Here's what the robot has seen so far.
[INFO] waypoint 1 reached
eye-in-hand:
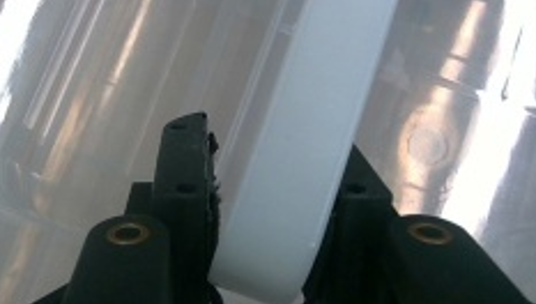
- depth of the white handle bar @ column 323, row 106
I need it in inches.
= 3.6
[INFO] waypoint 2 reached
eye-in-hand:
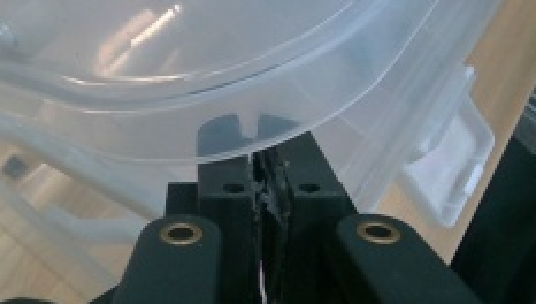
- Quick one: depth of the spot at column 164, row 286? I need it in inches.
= 2.4
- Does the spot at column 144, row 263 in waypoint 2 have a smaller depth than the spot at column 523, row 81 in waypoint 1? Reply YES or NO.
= YES
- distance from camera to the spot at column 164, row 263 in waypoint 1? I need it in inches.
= 2.7
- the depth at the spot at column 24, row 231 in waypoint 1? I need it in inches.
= 10.8
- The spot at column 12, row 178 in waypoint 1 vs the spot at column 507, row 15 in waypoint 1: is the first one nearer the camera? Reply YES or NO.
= YES
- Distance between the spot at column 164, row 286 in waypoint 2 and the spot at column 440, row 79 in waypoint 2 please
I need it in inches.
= 8.7
